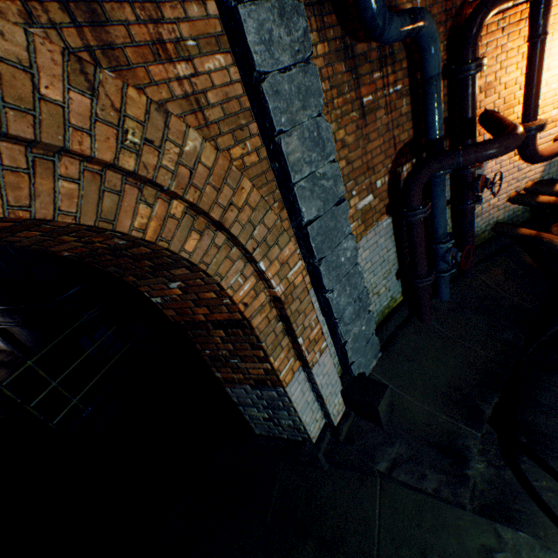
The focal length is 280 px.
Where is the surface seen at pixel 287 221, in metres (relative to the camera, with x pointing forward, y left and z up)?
(2.58, -0.08, 0.53)

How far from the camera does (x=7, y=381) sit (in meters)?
3.87

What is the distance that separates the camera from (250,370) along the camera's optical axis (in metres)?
2.88

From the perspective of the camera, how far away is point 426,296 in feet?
13.3

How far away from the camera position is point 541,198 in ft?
14.1

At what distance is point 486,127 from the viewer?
3490 millimetres

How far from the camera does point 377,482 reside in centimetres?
320

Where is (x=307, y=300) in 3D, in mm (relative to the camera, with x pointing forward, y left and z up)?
(2758, -280, -211)

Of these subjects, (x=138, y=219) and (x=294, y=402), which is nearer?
(x=138, y=219)

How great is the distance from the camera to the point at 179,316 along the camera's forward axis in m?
2.62

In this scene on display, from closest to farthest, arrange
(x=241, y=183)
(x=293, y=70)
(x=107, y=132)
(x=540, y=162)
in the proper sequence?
1. (x=107, y=132)
2. (x=241, y=183)
3. (x=293, y=70)
4. (x=540, y=162)

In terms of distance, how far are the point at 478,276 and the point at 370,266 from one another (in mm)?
2370

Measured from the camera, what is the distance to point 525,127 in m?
3.76

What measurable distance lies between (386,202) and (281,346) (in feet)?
7.64

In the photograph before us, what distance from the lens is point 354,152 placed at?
3076 millimetres

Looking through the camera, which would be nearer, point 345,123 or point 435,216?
point 345,123

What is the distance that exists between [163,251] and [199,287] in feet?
1.60

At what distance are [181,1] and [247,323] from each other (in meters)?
2.22

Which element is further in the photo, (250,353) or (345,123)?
(345,123)

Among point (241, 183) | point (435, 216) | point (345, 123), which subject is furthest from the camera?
point (435, 216)

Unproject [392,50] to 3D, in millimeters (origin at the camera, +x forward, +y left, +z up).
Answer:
(3016, -1230, 2474)

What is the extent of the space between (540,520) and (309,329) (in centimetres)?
270

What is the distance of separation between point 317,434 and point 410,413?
1190 mm
